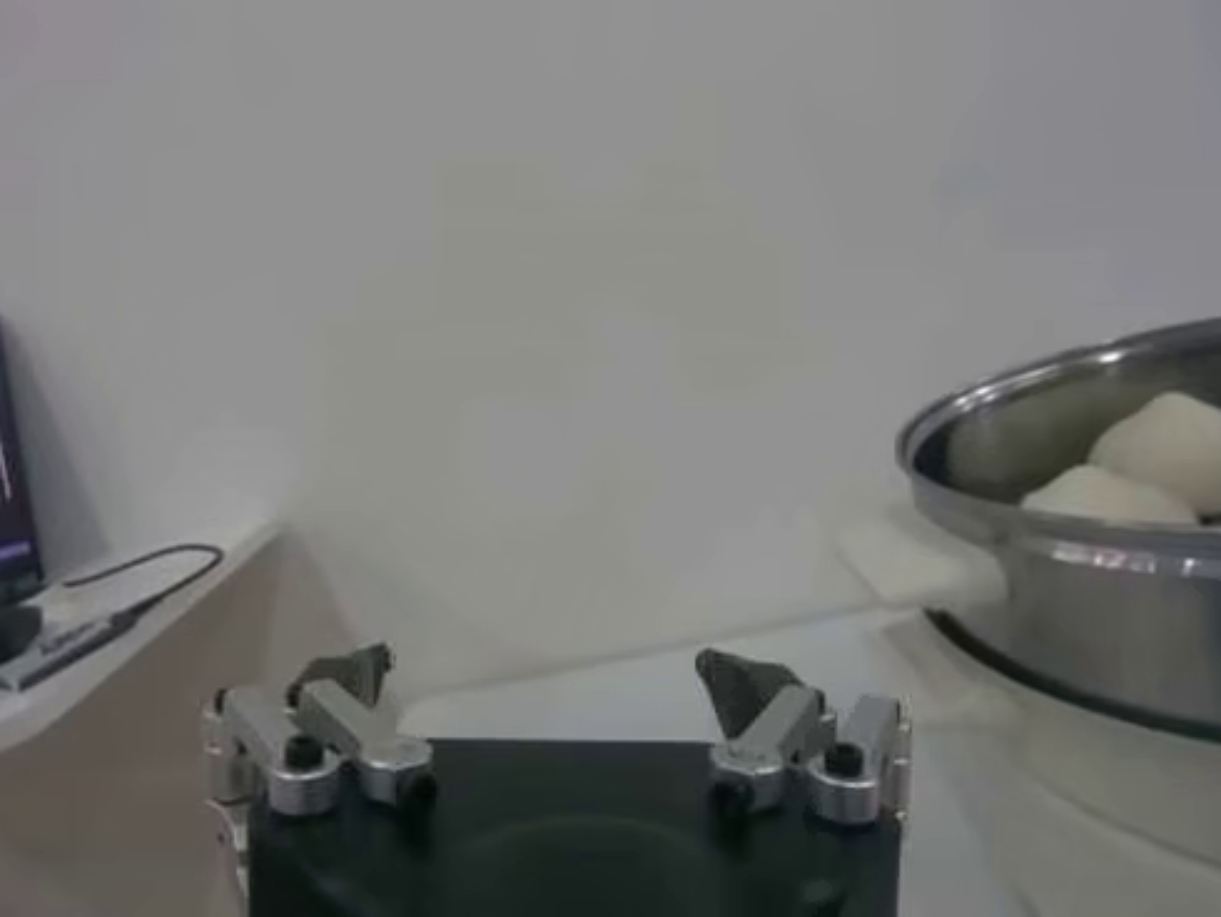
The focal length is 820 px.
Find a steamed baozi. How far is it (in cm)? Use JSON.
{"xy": [1090, 492], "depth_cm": 34.8}
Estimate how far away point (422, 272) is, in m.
0.686
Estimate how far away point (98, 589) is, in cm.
61.9
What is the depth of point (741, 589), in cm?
69.6
